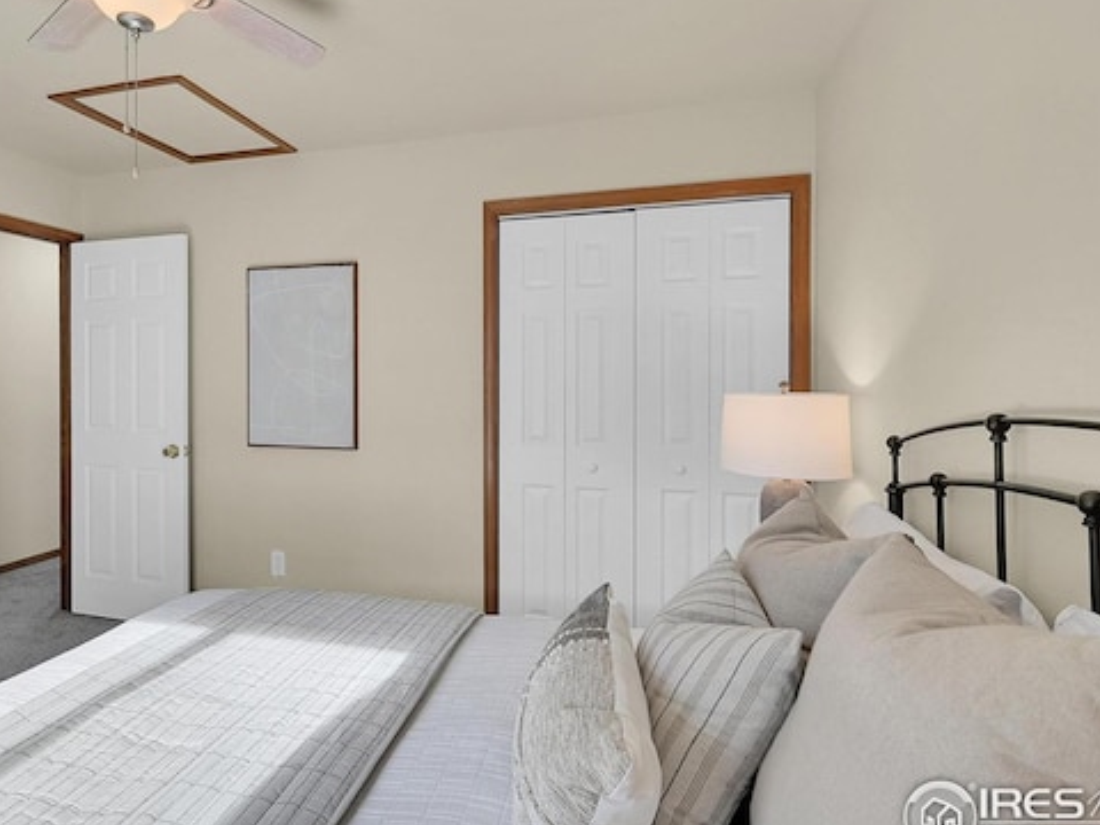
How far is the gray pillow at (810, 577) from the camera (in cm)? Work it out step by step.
Edge pixels: (835, 523), (768, 622)
Actual span ≈ 21.1 cm
Span in the image = sqrt((835 - 768)^2 + (622 - 523)^2) = 120 px
Focal length ≈ 690 px
Depth = focal length * actual span / span in the image = 690 * 21.1 / 120 = 121.3 cm
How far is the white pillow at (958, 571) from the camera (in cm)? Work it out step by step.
Edge pixels: (844, 522), (1048, 627)
Actual span ≈ 40.9 cm
Span in the image = sqrt((1048 - 844)^2 + (627 - 522)^2) = 229 px
Depth = focal length * actual span / span in the image = 690 * 40.9 / 229 = 123.2 cm
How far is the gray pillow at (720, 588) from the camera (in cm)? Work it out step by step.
Edge pixels: (656, 618), (770, 624)
Actual span ≈ 21.0 cm
Span in the image = sqrt((770 - 656)^2 + (624 - 618)^2) = 114 px
Depth = focal length * actual span / span in the image = 690 * 21.0 / 114 = 127.1 cm
